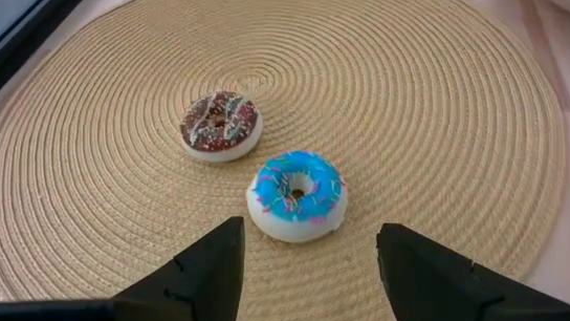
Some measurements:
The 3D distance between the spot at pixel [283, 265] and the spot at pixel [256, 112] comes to 90 mm.
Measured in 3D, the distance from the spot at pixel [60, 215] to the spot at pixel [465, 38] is 290 mm.
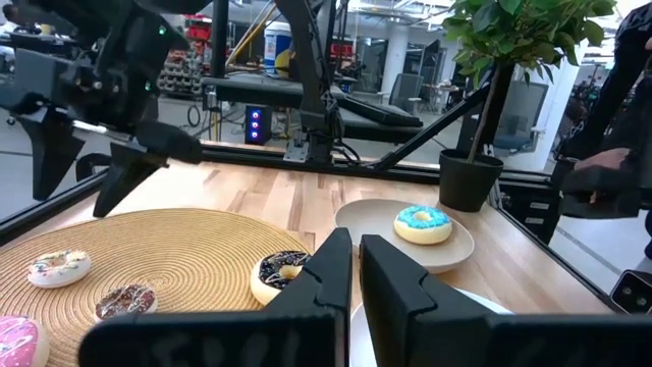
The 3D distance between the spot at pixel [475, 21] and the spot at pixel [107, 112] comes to 582 mm.
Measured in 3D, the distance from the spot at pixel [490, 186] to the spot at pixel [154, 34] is 658 mm.
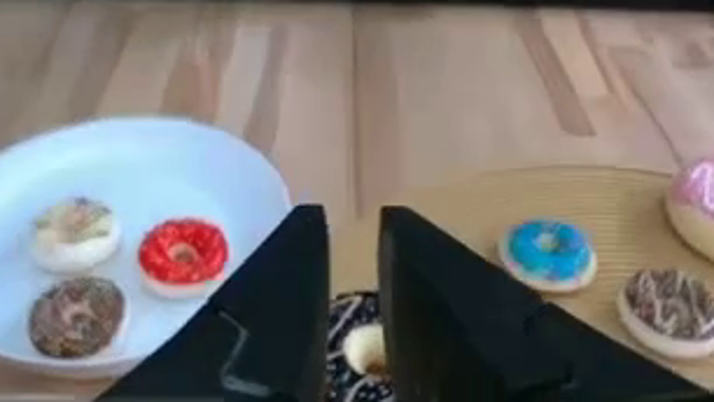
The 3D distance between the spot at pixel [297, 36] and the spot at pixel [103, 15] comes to 175 mm.
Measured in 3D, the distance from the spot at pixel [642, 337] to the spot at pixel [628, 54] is 316 mm.
